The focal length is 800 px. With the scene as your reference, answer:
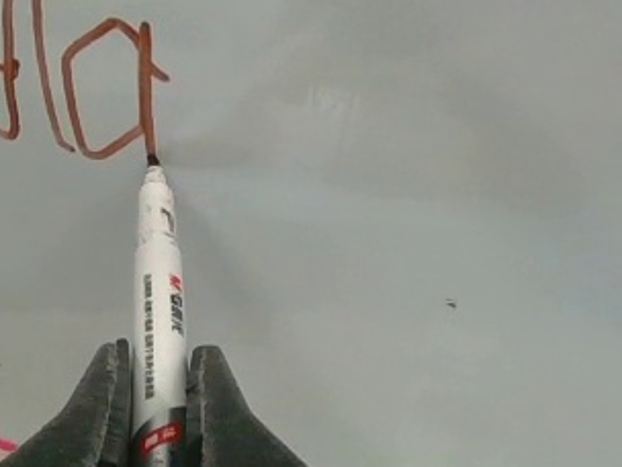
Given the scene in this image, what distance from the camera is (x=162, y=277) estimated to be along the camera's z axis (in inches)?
5.95

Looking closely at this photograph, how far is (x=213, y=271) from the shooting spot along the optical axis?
0.209 m

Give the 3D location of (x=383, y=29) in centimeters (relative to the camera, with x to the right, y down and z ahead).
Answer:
(1.3, -3.9, 15.7)

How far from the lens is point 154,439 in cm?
11.4

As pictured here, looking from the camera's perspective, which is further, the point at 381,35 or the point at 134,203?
the point at 134,203

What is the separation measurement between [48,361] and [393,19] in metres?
0.164

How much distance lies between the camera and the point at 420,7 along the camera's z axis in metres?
0.153

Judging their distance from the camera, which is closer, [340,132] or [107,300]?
[340,132]

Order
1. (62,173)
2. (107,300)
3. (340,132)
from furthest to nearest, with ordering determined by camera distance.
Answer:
(107,300) → (62,173) → (340,132)

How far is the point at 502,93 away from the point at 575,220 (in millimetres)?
34

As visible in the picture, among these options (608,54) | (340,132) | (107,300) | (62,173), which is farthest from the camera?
(107,300)

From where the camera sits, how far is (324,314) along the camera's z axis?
21.1cm

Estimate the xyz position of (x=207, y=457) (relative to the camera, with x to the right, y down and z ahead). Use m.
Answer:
(-0.012, 0.026, 0.091)

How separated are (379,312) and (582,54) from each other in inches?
3.19

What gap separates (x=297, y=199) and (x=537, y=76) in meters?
0.059

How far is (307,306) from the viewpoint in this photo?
0.210 meters

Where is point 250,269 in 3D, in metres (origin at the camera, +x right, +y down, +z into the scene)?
(-0.016, 0.009, 0.206)

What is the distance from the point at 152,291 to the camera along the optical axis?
14.7 centimetres

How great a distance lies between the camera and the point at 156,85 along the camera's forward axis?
0.176m

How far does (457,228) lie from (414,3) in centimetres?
5.3

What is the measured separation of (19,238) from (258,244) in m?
0.071

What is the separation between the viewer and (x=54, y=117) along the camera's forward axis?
18.7cm
